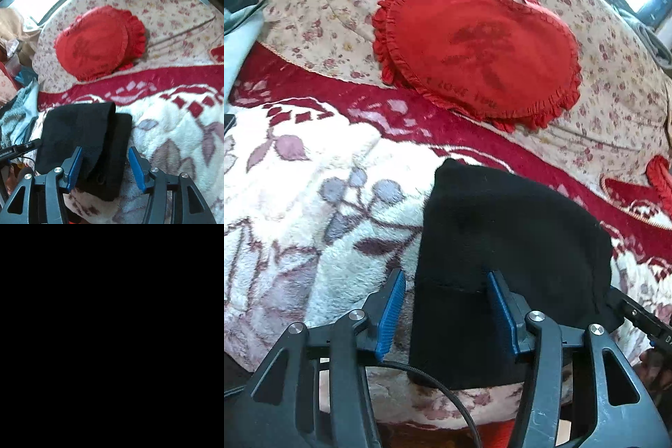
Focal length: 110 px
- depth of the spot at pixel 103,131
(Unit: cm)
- 13.3 cm
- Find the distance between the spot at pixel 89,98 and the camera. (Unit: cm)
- 28.3 cm
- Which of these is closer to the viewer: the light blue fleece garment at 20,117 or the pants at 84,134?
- The pants
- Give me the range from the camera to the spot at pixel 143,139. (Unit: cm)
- 14.1 cm
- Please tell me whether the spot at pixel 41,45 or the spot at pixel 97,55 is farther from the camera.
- The spot at pixel 41,45
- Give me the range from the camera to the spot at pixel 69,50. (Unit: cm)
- 37.3 cm
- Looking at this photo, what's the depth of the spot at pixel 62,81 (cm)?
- 62.8 cm
